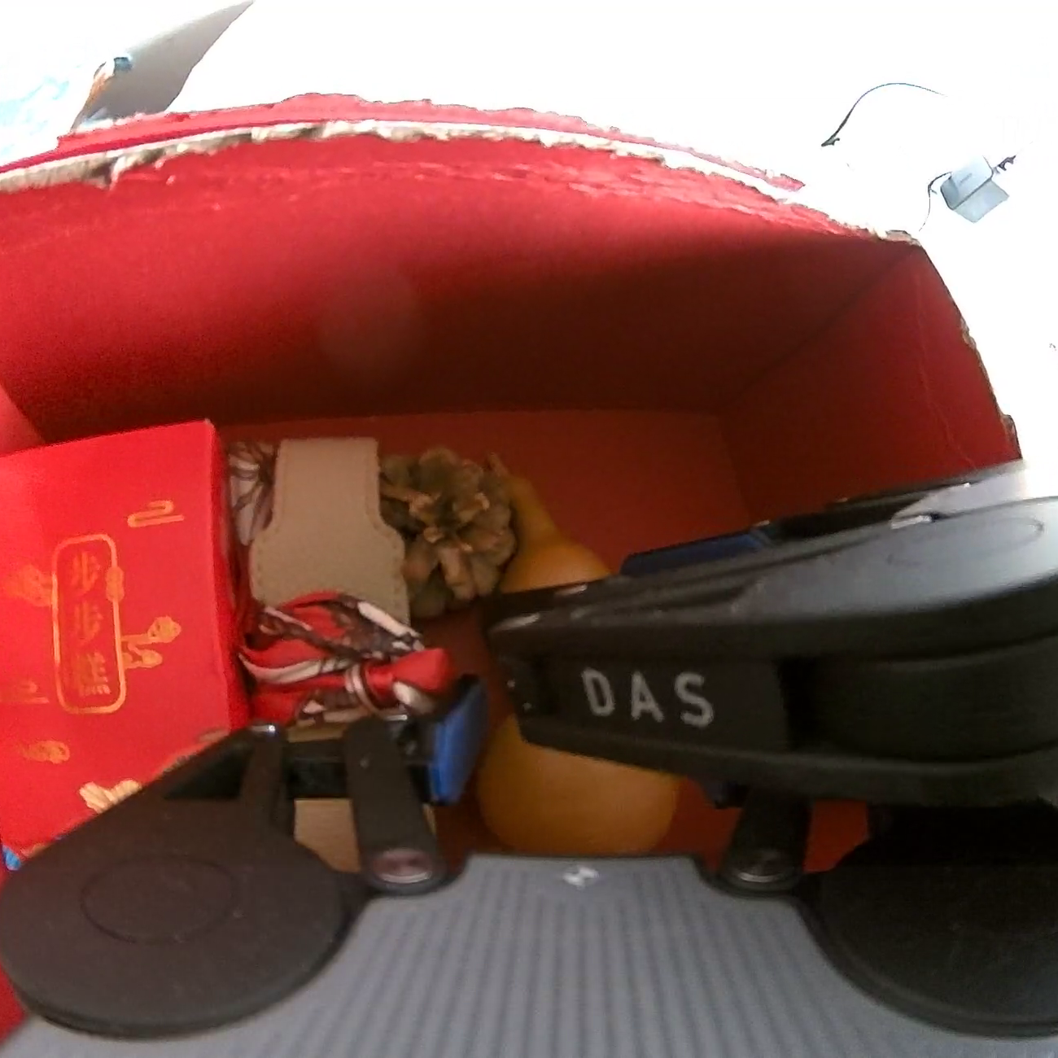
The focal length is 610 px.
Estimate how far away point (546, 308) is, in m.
0.171
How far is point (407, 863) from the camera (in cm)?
6.1
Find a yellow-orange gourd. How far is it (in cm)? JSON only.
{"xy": [547, 802], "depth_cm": 15.3}
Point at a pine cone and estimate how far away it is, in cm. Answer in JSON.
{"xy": [443, 501], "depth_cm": 17.3}
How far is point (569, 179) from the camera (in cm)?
12.2
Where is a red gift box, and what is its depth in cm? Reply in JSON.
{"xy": [108, 670], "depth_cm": 11.7}
